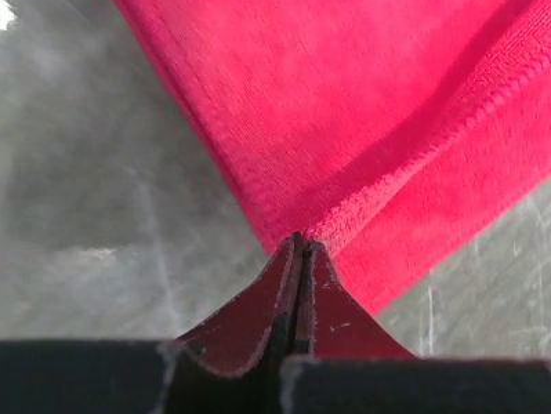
Is the surface at (111, 123) nearer to the camera than the surface at (470, 272), or the other way round? Use a full sentence.
=> Of the surface at (470, 272) and the surface at (111, 123), nearest the camera position is the surface at (111, 123).
Work out how far the surface at (528, 174) is from the camera's viewpoint. No need to be exact. Use a full sentence.
=> The depth at the surface at (528, 174) is 23 cm.
At what distance from the camera does the surface at (173, 15) appear? No need to be exact. Use a full sentence.
=> Seen from the camera, the surface at (173, 15) lies at a depth of 16 cm.
Quick one: how much further out is the surface at (78, 31) than the surface at (46, 402)? No need to be exact. Use a full sentence.
=> The surface at (78, 31) is farther from the camera than the surface at (46, 402) by 13 cm.
Distance of the surface at (543, 249) from the lens? No need to be exact. Use a full sentence.
=> The photo places the surface at (543, 249) at a depth of 25 cm.
How far do you reckon the surface at (470, 272) is from the surface at (111, 123)? No need to be exact. Use a full sentence.
=> The Euclidean distance from the surface at (470, 272) to the surface at (111, 123) measures 16 cm.
